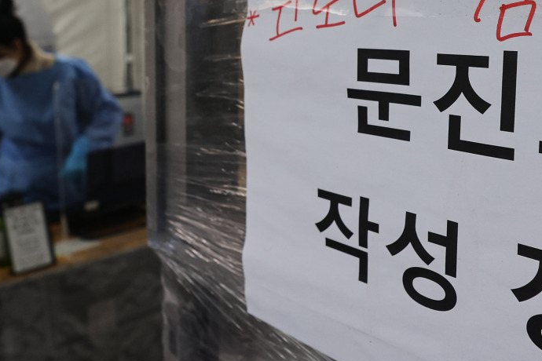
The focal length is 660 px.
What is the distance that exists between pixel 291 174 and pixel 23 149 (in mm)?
2476

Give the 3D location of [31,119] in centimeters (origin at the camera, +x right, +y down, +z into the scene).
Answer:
(-98, -25, 285)

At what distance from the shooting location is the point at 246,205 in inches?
25.5

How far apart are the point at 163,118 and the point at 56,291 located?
5.52 ft

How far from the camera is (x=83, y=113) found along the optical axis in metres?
2.86

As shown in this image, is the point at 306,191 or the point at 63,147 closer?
the point at 306,191

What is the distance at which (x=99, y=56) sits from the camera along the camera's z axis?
4.82m

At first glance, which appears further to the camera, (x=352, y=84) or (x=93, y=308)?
(x=93, y=308)

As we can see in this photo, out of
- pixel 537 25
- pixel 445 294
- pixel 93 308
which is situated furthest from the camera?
pixel 93 308

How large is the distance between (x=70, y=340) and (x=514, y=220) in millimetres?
2188

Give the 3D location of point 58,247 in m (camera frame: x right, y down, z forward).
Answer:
(-0.74, 0.24, 2.42)

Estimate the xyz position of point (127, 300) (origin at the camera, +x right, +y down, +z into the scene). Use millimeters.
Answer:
(-523, 441, 2501)

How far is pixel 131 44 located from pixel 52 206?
2.41 meters

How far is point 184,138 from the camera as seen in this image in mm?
729

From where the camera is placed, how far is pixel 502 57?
0.41 meters

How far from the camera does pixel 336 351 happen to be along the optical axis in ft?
1.89

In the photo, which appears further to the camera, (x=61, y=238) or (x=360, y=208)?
(x=61, y=238)

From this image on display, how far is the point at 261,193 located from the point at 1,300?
1.75m

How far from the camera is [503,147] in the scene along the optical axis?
1.37 ft

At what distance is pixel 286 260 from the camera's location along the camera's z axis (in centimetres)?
61

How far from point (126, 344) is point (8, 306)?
54 centimetres

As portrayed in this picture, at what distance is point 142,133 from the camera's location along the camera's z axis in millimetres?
2759

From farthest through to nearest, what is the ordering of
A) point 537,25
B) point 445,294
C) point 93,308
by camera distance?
point 93,308 → point 445,294 → point 537,25
